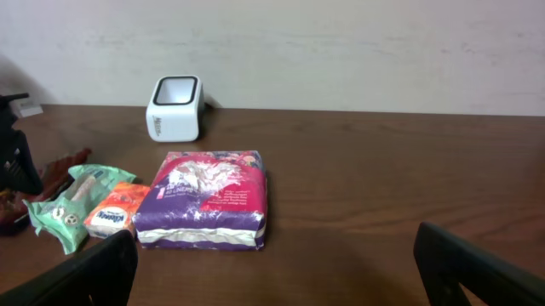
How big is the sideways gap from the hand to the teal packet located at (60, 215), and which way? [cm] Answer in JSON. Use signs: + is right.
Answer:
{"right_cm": -22.3}
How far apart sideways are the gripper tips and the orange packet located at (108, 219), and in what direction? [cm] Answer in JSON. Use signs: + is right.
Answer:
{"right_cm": -16.9}
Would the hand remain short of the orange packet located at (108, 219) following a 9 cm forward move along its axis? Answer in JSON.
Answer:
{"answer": true}
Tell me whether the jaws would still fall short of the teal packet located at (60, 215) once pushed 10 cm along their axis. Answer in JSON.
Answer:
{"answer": true}
